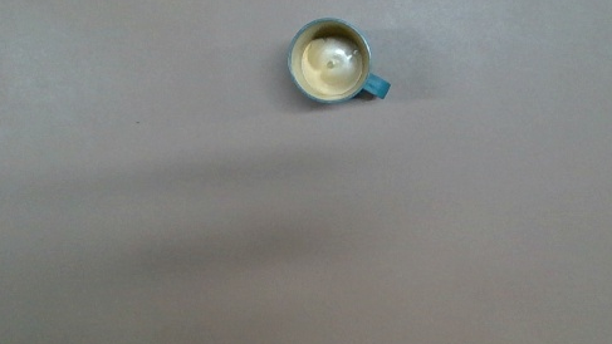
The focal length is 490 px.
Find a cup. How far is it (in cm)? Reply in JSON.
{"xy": [329, 53], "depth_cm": 56.3}
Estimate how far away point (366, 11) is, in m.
0.557
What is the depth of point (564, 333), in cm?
62.7
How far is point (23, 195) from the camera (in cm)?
61.4
